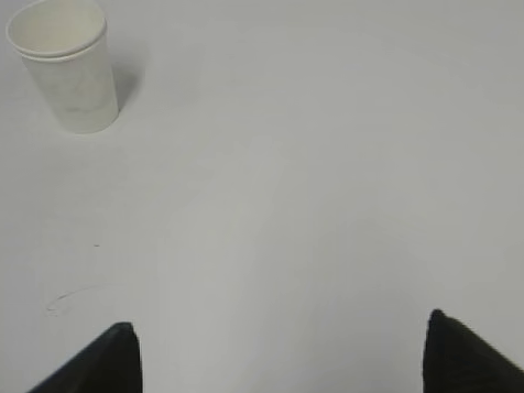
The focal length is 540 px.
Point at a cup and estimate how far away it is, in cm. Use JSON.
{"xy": [57, 35], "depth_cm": 44.5}
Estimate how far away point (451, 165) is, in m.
0.458
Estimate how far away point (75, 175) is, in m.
0.440
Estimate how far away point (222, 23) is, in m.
0.562
